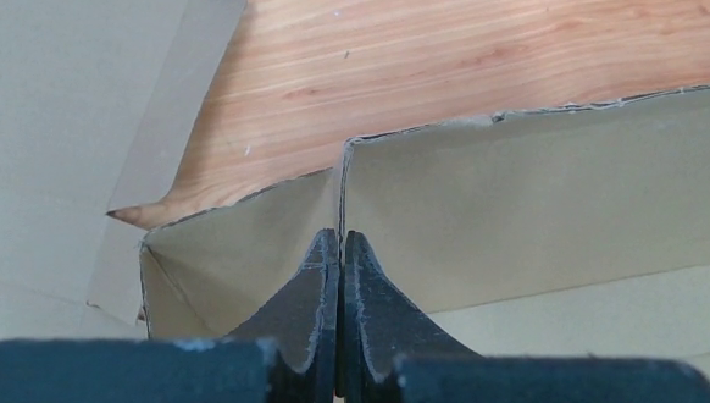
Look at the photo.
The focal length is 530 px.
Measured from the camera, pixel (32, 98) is thirty-six centimetres away.
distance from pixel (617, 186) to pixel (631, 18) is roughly twenty-five centimetres
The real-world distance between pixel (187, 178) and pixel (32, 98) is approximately twelve centimetres.
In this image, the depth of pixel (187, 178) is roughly thirty-six centimetres.
